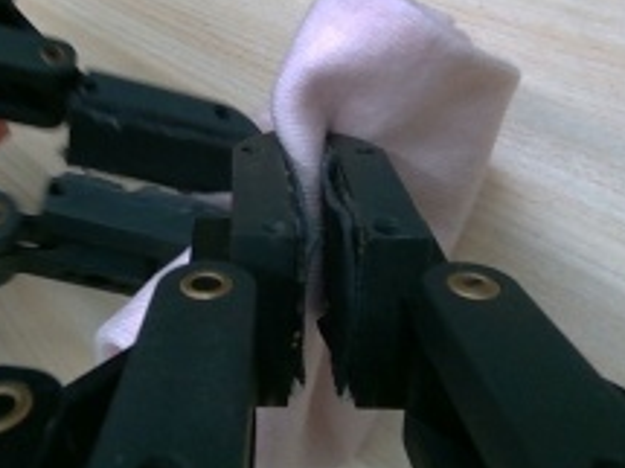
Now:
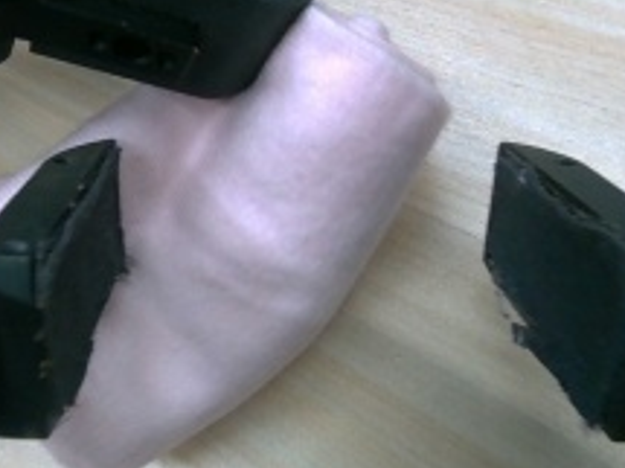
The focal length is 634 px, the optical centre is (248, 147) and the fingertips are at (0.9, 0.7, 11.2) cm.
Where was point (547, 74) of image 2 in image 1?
[598, 89]
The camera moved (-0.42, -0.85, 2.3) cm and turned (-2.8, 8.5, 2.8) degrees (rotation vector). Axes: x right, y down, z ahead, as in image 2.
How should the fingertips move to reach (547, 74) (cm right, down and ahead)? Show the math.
Same point in image 1: (598, 89)
Lens distortion: small
With the camera's turn undone = (598, 89) rotated by (2.8, -8.5, -2.8) degrees = (482, 49)
Parallax in x = 482 - 547 = -65 px
Pixels from centre = 482 - 248 = 234 px
Depth = (focal length * move right - pixels from centre * move ahead) / parallax = (634 * (-0.42) - 234 * 2.3) / (-65) = (-266.28 - 538.2) / (-65) = -804.48 / (-65) = 12.4 cm
Right of the camera = (x - centre x) * depth / focal length = (547 - 248) * 12.4 / 634 = 5.8 cm
Down from the camera = (y - centre y) * depth / focal length = (74 - 147) * 12.4 / 634 = -1.4 cm
From the fingertips = (right, down, depth) - fingertips = (5.8, -1.4, 12.4) - (0.9, 0.7, 11.2) = (4.9, -2.1, 1.2) cm
Would closing now pinch that exact spot? no
